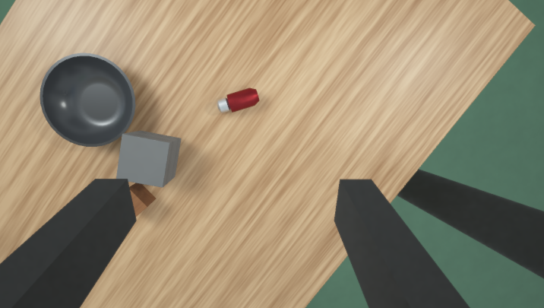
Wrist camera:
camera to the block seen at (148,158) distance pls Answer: Close to 0.277 m.
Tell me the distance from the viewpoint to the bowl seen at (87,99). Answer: About 0.304 m from the camera.
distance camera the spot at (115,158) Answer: It's about 0.321 m away.
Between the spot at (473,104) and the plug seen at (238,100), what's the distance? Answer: That's roughly 1.200 m.
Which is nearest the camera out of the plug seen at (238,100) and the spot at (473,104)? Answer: The plug seen at (238,100) is closer to the camera.
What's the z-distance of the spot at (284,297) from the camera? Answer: The camera is 0.370 m from the spot at (284,297).
